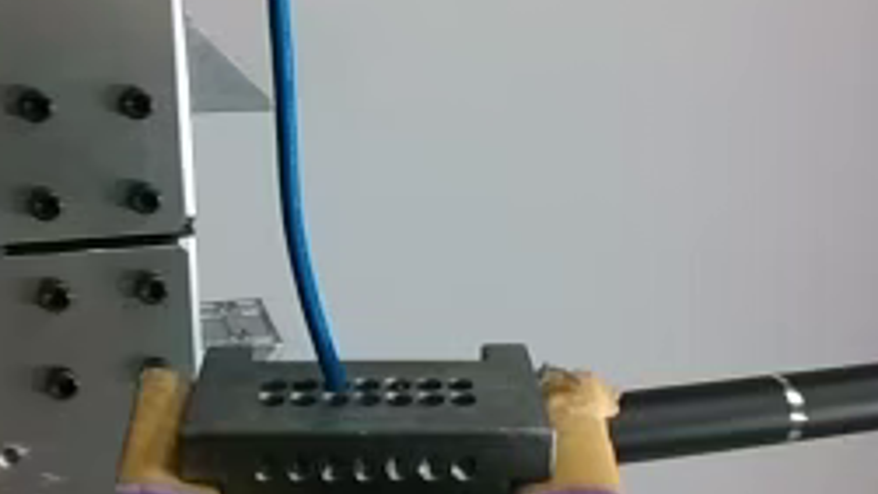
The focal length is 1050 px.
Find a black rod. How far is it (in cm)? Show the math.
Position in the image: (872, 390)
Opposite edges: (850, 365), (859, 431)
Size in pixels = √((859 - 850)² + (431 - 365)²) = 67 px
Real size ≈ 2.9 cm
Distance from the camera = focal length · real size / size in pixels = 1050 · 2.9 / 67 = 45.4 cm
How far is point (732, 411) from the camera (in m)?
0.46
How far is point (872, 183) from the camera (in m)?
0.52
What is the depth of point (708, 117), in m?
0.49
